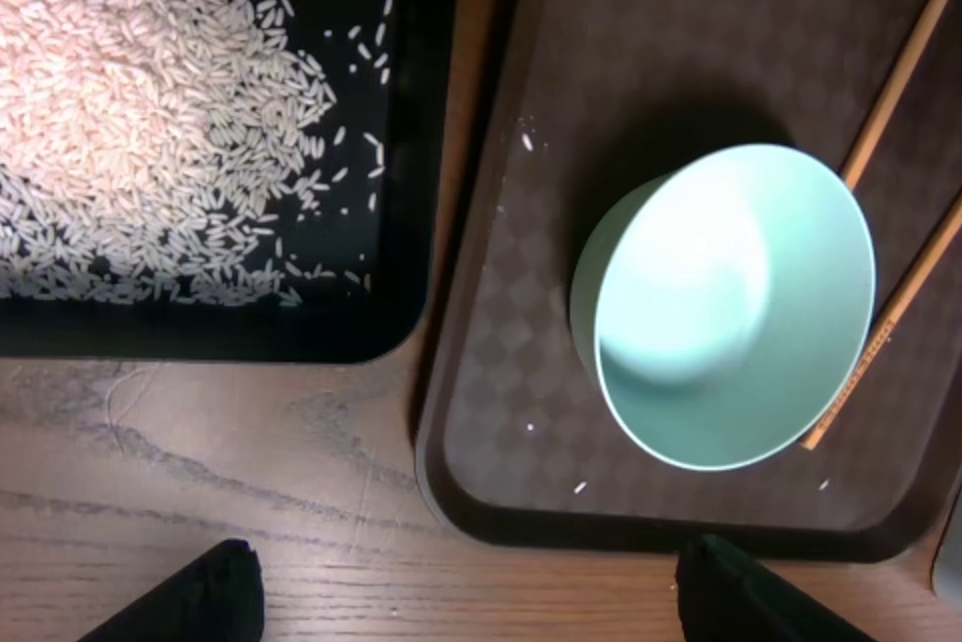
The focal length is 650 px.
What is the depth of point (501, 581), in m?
0.289
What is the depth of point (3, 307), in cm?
19.8
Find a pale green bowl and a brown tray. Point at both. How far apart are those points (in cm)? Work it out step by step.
Pale green bowl: pixel (725, 271), depth ≈ 27.1 cm
Brown tray: pixel (671, 71), depth ≈ 24.7 cm
Gap across the image ≈ 8.0 cm
Depth gap = 27.1 − 24.7 = 2.4 cm
Distance = √(gap across the image² + depth gap²) = √(8.0² + 2.4²) = 8.4 cm
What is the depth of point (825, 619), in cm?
6.6
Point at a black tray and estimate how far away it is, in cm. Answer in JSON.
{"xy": [337, 331], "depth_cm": 22.2}
